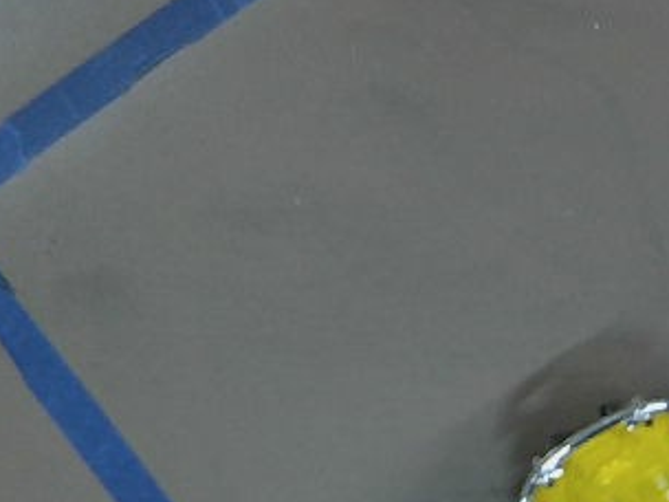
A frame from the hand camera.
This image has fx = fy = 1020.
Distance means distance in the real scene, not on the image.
The spot at (x=650, y=84) and the spot at (x=615, y=64) sit about 0.009 meters from each other.
The spot at (x=91, y=128) and the spot at (x=25, y=382) sit about 0.055 meters from each other.
The spot at (x=194, y=234) and the spot at (x=177, y=34) sit about 0.041 meters from each other.
The spot at (x=25, y=382) is at a depth of 0.219 meters.
